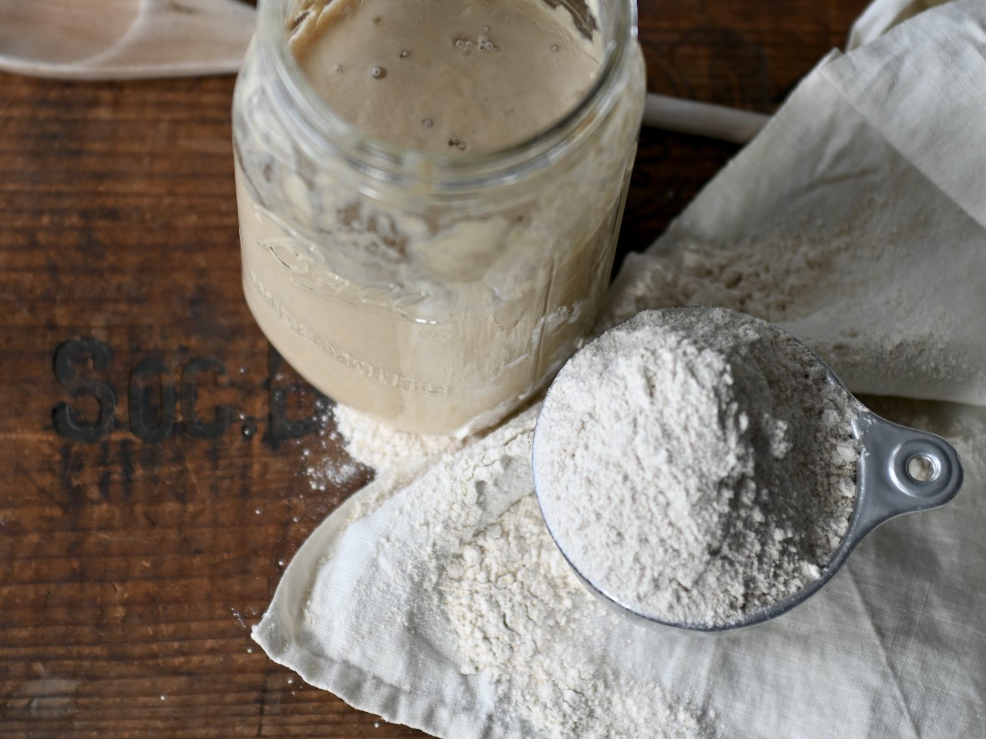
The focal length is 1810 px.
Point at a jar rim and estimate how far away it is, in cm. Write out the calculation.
Pixel: (413, 160)
Edges: (257, 38), (636, 29)
Apparent size = √((636 - 257)² + (38 - 29)²) = 379 px
Physical size ≈ 8.4 cm
Depth = focal length × physical size / apparent size = 1810 × 8.4 / 379 = 40.1 cm
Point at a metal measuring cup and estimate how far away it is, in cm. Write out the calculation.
Pixel: (876, 498)
Edges: (574, 572), (956, 457)
Apparent size = √((956 - 574)² + (572 - 457)²) = 399 px
Physical size ≈ 9.7 cm
Depth = focal length × physical size / apparent size = 1810 × 9.7 / 399 = 44.0 cm
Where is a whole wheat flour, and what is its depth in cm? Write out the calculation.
Pixel: (697, 463)
Edges: (544, 406), (850, 521)
Apparent size = √((850 - 544)² + (521 - 406)²) = 327 px
Physical size ≈ 7.9 cm
Depth = focal length × physical size / apparent size = 1810 × 7.9 / 327 = 43.7 cm
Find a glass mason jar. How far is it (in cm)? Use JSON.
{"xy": [429, 222], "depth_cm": 42.2}
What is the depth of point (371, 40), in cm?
46.0
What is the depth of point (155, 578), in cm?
51.8
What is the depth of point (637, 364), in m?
0.438
